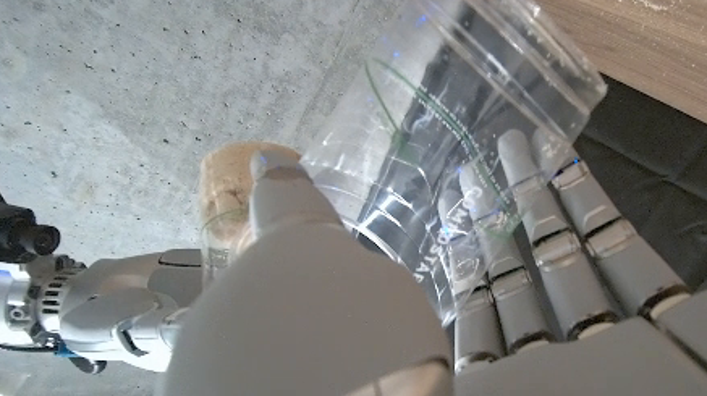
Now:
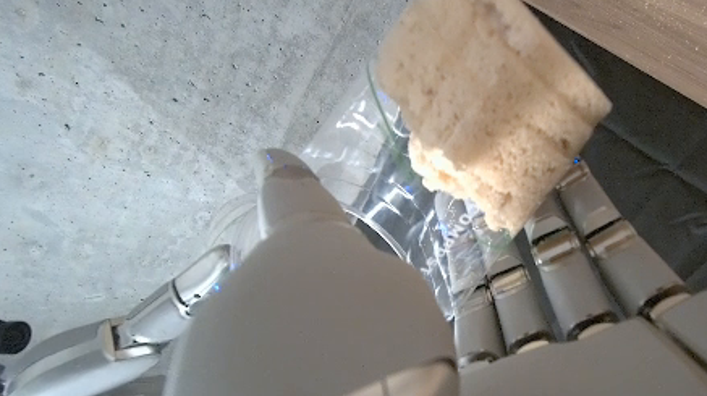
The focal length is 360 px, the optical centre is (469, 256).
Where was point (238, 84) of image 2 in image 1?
[230, 122]
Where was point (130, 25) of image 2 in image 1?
[120, 69]
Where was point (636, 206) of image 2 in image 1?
[641, 218]
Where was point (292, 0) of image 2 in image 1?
[283, 38]
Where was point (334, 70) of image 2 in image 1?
[325, 103]
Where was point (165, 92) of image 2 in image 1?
[156, 134]
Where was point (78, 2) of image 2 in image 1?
[67, 50]
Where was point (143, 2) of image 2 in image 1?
[134, 47]
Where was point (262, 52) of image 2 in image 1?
[254, 89]
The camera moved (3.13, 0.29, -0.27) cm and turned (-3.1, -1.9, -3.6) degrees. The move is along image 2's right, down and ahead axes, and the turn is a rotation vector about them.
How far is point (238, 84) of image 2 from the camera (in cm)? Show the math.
In image 1: (230, 122)
Lens distortion: small, but non-square pixels can throw off triangulation
Depth by eye: about 81.5 cm
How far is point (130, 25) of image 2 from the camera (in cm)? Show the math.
In image 1: (120, 69)
Lens distortion: small, but non-square pixels can throw off triangulation
Depth by eye: about 67.1 cm
